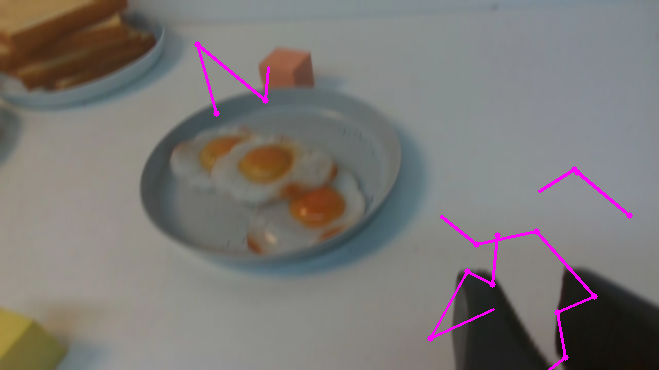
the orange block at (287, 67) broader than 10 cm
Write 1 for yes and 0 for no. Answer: 0
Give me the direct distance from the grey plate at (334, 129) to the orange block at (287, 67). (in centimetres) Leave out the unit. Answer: 6.9
